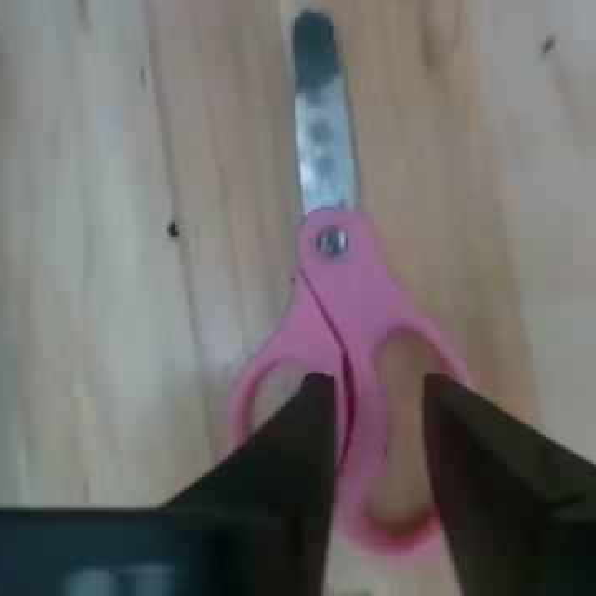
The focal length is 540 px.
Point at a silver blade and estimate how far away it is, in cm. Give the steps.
Position in the image: (325, 168)
Endpoints: (294, 114), (346, 109)
Size in pixels = √((346 - 294)² + (114 - 109)²) = 52 px
True size ≈ 1.2 cm
Depth = focal length × true size / size in pixels = 540 × 1.2 / 52 = 12.5 cm
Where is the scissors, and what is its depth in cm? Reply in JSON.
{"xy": [351, 307], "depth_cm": 11.8}
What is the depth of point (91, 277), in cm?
13.4
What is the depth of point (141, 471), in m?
0.131
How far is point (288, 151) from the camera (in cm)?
13.0
